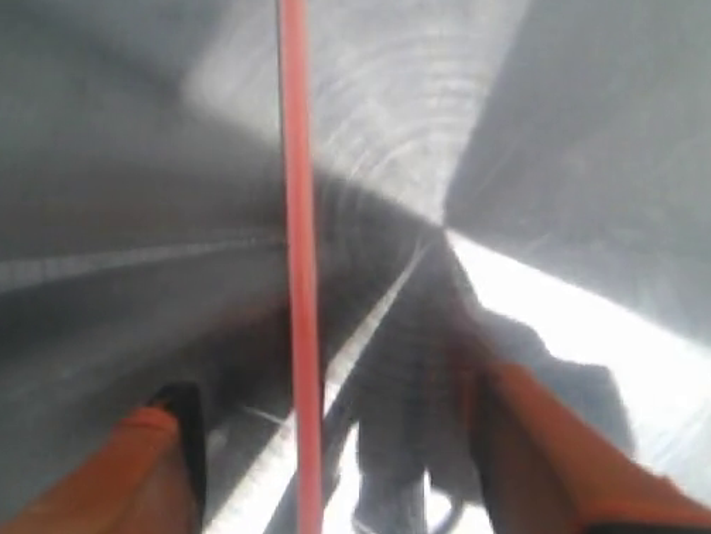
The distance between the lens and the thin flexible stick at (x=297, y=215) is 14 centimetres.
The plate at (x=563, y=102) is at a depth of 14 centimetres.
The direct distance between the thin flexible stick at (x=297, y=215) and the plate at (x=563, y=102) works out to 6 centimetres.
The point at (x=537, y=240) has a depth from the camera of 14 centimetres.
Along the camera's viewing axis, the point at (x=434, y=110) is 14 centimetres out.
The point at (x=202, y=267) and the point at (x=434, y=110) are 6 centimetres apart.
